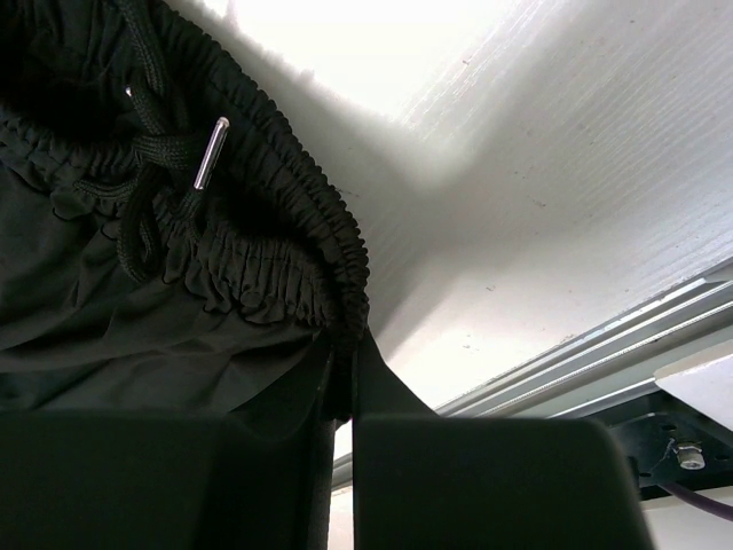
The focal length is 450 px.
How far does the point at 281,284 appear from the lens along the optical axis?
0.170 m

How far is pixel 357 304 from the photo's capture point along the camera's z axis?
0.144 metres

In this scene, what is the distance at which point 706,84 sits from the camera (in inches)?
4.24

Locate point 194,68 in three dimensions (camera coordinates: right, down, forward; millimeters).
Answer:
(-49, -60, 125)

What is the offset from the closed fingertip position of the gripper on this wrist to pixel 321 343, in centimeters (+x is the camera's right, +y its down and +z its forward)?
(-0.6, 0.0, -2.7)

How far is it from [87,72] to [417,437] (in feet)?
0.506

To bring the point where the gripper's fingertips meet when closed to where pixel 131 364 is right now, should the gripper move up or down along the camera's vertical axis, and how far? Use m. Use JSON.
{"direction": "down", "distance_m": 0.028}

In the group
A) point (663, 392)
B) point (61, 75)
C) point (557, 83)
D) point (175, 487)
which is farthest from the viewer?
point (663, 392)

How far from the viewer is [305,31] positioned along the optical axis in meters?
0.115

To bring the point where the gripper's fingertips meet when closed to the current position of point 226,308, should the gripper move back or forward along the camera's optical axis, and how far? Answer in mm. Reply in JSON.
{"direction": "forward", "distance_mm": 39}

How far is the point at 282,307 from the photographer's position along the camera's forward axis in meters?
0.178

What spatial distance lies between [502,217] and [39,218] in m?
0.176

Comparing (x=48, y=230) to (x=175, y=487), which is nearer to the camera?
(x=175, y=487)

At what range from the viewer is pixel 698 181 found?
0.126 meters

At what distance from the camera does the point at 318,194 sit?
0.144m

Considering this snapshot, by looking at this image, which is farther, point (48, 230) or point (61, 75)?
point (48, 230)

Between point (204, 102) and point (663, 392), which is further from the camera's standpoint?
point (663, 392)

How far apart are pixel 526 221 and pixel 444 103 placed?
49 mm

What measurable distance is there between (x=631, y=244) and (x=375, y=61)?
100 millimetres

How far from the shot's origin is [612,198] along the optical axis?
13.5 cm

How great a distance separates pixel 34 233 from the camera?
0.588 feet

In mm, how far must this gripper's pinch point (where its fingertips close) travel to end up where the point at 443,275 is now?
46

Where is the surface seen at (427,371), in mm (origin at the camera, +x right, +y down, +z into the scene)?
(30, 45, 223)

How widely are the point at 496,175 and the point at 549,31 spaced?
0.041m

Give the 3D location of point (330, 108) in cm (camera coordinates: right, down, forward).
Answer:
(-1.1, -5.0, 13.0)

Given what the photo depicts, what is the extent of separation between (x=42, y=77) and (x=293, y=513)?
0.150m

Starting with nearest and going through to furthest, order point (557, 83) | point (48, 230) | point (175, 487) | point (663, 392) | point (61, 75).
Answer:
point (175, 487) → point (557, 83) → point (61, 75) → point (48, 230) → point (663, 392)
